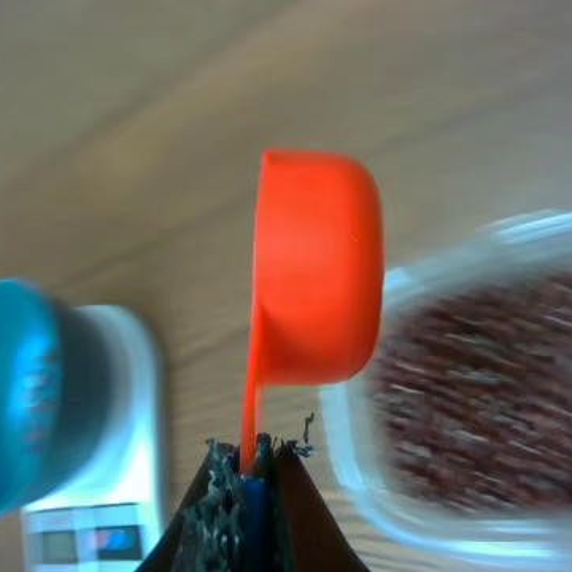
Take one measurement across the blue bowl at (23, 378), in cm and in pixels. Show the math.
True span ≈ 14.0 cm
Opposite edges: (6, 512), (38, 290)
Apparent span = √((38 - 6)² + (512 - 290)²) = 224 px
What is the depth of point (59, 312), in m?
0.350
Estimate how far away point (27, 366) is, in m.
0.442
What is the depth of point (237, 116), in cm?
42.3
